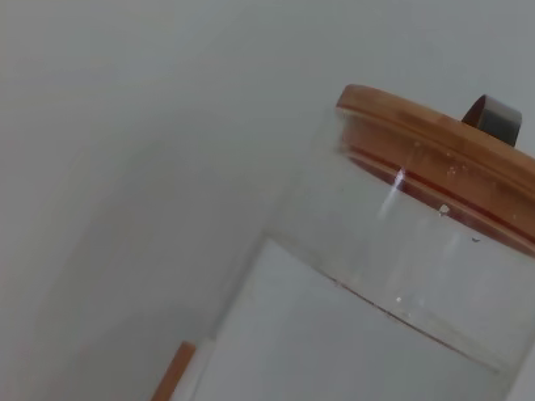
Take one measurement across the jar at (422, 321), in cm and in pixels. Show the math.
True size ≈ 13.6 cm
Edges: (264, 232), (516, 374)
Apparent size = √((516 − 264)² + (374 − 232)²) = 289 px
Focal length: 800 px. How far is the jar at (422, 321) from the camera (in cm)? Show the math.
Depth = focal length × true size / apparent size = 800 × 13.6 / 289 = 37.6 cm
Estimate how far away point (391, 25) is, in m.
0.537
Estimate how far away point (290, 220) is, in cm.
39.2
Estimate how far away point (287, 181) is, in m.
0.531
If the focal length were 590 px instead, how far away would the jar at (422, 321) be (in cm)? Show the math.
Depth = focal length × true size / apparent size = 590 × 13.6 / 289 = 27.8 cm
